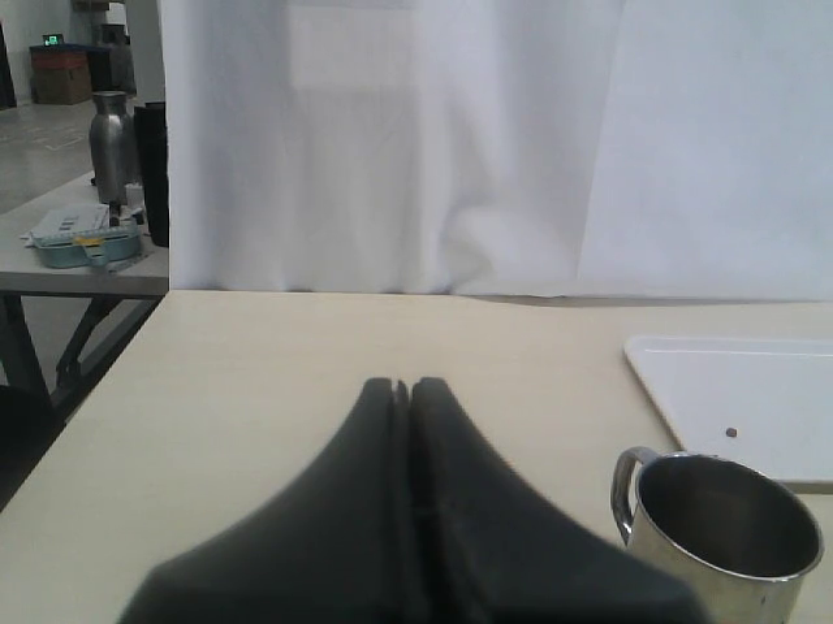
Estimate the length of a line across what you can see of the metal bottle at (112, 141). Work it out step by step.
Actual span ~ 18.0 cm
Edges: (106, 91), (120, 202)
Span in pixels = sqrt((120 - 106)**2 + (202 - 91)**2) = 112 px
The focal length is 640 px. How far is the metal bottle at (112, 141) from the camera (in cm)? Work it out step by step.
Depth = focal length * actual span / span in pixels = 640 * 18.0 / 112 = 102.9 cm
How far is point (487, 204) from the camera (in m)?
0.675
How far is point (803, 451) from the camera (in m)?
0.491
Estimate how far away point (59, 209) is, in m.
1.014
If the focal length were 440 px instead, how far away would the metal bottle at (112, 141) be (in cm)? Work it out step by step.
Depth = focal length * actual span / span in pixels = 440 * 18.0 / 112 = 70.7 cm
